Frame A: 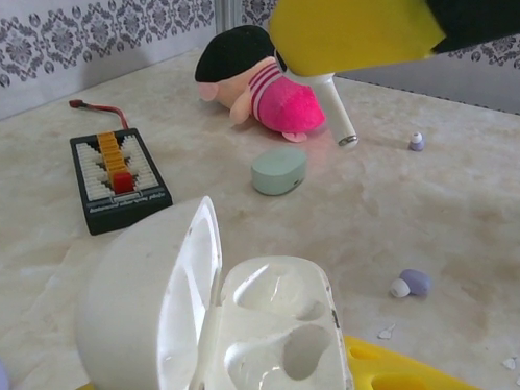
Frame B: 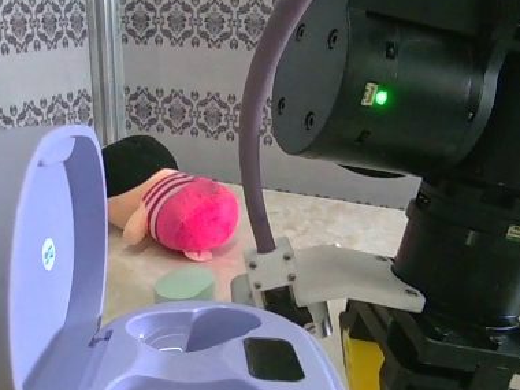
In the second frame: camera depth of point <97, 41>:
83cm
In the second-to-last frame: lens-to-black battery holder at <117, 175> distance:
35cm
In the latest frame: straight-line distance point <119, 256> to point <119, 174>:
9cm
